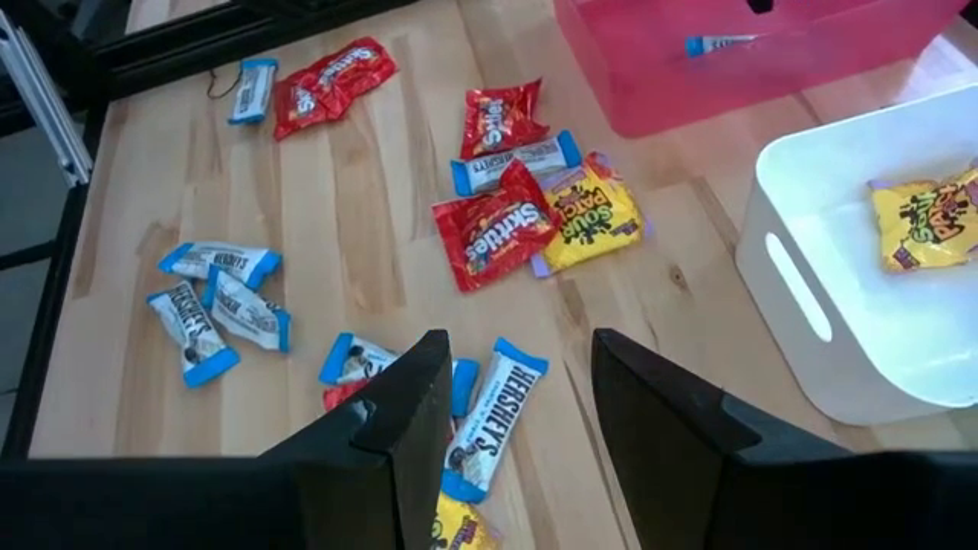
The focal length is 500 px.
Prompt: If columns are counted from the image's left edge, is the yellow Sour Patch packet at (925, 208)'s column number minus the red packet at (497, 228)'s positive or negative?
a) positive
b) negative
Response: a

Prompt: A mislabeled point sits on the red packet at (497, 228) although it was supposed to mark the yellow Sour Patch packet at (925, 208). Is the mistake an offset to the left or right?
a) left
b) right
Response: a

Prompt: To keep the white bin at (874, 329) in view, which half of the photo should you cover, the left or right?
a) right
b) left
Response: b

